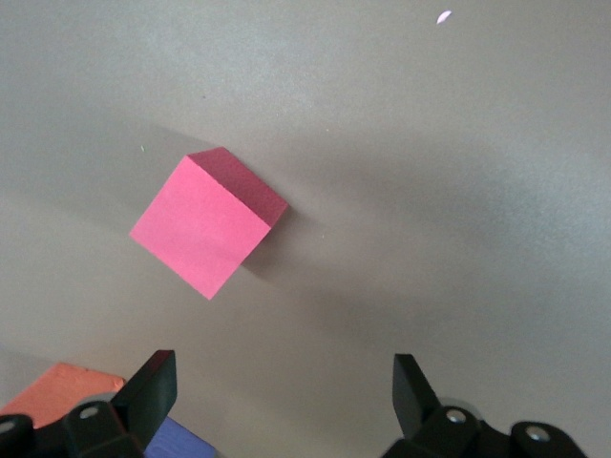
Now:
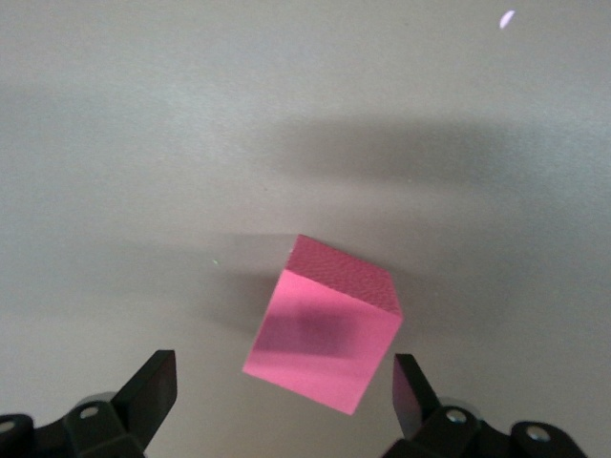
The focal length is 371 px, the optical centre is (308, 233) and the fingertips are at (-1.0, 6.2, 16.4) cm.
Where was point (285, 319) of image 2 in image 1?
[175, 200]
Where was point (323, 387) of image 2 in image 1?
[192, 269]
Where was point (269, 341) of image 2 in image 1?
[157, 215]
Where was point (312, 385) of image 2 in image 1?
[184, 265]
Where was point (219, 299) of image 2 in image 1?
[135, 181]
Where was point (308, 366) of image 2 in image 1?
[184, 247]
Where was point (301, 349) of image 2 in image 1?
[182, 230]
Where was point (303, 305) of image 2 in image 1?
[192, 192]
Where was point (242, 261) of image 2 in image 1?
[165, 155]
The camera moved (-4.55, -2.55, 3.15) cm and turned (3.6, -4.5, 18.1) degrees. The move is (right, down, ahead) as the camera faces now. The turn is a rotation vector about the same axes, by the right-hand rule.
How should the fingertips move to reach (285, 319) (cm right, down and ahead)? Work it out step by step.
Same point in image 1: (175, 200)
Lens distortion: small
Corrected for the turn = (175, 200) rotated by (-3.6, 4.5, -18.1) degrees = (207, 261)
Shift in x = 207 - 285 = -78 px
Pixels from centre = 207 - 308 = -101 px
Depth = (focal length · move right - pixels from centre · move ahead) / shift = (371 · (-4.55) - (-101) · 3.15) / (-78) = (-1688.05 - (-318.15)) / (-78) = -1369.9 / (-78) = 17.6 cm
Right of the camera = (x - centre x) · depth / focal length = (285 - 308) · 17.6 / 371 = -1.1 cm
Down from the camera = (y - centre y) · depth / focal length = (319 - 233) · 17.6 / 371 = 4.1 cm
From the fingertips = (right, down, depth) - fingertips = (-1.1, 4.1, 17.6) - (-1.0, 6.2, 16.4) = (-0.1, -2.1, 1.2) cm
Between the fingers? no
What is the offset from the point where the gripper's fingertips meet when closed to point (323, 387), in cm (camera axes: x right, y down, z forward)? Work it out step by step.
Same point in image 1: (192, 269)
Lens distortion: small
Corrected for the turn = (192, 269) rotated by (-3.6, 4.5, -18.1) degrees = (242, 321)
Shift in x = 242 - 323 = -81 px
Pixels from centre = 242 - 308 = -66 px
Depth = (focal length · move right - pixels from centre · move ahead) / shift = (371 · (-4.55) - (-66) · 3.15) / (-81) = (-1688.05 - (-207.9)) / (-81) = -1480.15 / (-81) = 18.3 cm
Right of the camera = (x - centre x) · depth / focal length = (323 - 308) · 18.3 / 371 = 0.7 cm
Down from the camera = (y - centre y) · depth / focal length = (387 - 233) · 18.3 / 371 = 7.6 cm
From the fingertips = (right, down, depth) - fingertips = (0.7, 7.6, 18.3) - (-1.0, 6.2, 16.4) = (1.7, 1.4, 1.9) cm
Between the fingers? no
